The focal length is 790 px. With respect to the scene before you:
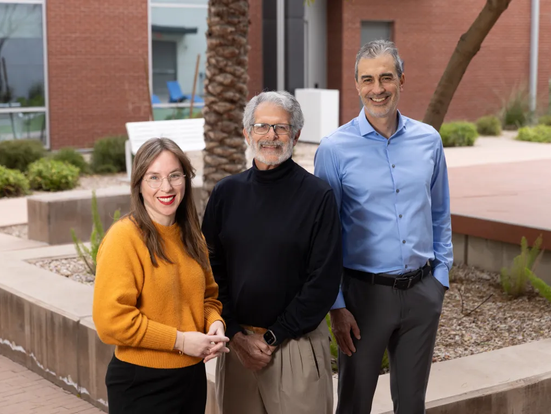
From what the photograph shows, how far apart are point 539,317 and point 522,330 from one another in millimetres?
356

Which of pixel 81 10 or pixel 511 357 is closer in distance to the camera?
pixel 511 357

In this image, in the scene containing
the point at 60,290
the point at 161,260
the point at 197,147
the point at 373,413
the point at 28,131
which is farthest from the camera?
the point at 28,131

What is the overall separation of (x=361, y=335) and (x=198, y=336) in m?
0.74

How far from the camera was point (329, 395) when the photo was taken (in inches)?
114

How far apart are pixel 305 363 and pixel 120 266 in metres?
0.75

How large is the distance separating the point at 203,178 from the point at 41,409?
3330 millimetres

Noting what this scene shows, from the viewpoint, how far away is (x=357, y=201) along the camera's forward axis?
304 centimetres

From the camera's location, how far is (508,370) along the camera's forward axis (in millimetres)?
4144

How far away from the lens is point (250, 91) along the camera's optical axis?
20.8 m

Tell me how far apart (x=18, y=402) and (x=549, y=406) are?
3115mm

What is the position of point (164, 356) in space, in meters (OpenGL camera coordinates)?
(-0.38, -0.51, -2.69)

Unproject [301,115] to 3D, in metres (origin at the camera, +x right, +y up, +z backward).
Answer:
(0.09, 0.32, -2.78)

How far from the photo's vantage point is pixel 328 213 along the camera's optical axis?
276 centimetres

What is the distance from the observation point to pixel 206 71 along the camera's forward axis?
295 inches

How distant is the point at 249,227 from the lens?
277 cm

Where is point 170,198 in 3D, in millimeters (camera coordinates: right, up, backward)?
(-354, 30, -2678)

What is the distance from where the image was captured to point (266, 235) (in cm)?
275

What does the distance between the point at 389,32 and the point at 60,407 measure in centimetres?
1930

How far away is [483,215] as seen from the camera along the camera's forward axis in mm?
7381

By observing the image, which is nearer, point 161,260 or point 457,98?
point 161,260

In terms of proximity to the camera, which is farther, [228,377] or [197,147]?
[197,147]

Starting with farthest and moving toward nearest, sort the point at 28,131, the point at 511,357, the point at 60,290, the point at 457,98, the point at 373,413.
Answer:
the point at 457,98 > the point at 28,131 > the point at 60,290 > the point at 511,357 > the point at 373,413
